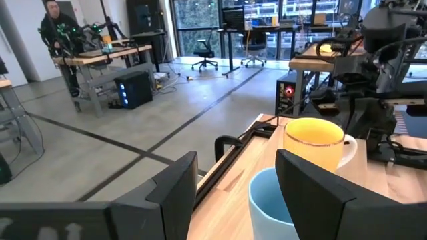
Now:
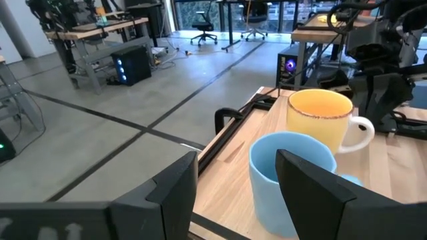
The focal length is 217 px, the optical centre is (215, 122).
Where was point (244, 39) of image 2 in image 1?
[244, 65]
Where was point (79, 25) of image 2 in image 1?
[85, 52]
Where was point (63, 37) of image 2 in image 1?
[70, 63]
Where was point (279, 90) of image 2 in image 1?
[278, 118]
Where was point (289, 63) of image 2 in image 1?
[287, 89]
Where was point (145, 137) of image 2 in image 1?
[144, 161]
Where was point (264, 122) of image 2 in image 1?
[264, 150]
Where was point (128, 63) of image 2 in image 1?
[130, 88]
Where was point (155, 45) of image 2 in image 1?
[158, 70]
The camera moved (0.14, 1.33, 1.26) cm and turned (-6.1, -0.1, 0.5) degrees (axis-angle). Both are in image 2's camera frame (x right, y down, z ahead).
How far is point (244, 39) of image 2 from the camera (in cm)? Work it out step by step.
In image 1: (244, 65)
Lens distortion: small
With the camera's turn undone = (244, 65) rotated by (6.1, 0.1, -0.5) degrees = (245, 39)
Shift in x = 245 - 244 = 1 px, too small to triangulate
Estimated depth ≈ 521.7 cm
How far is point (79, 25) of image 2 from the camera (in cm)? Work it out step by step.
In image 1: (85, 52)
Lens distortion: small
With the camera's turn undone = (85, 52) rotated by (6.1, 0.1, -0.5) degrees = (79, 27)
Shift in y = 27 - 25 = 2 px, too small to triangulate
Estimated depth ≈ 290.8 cm
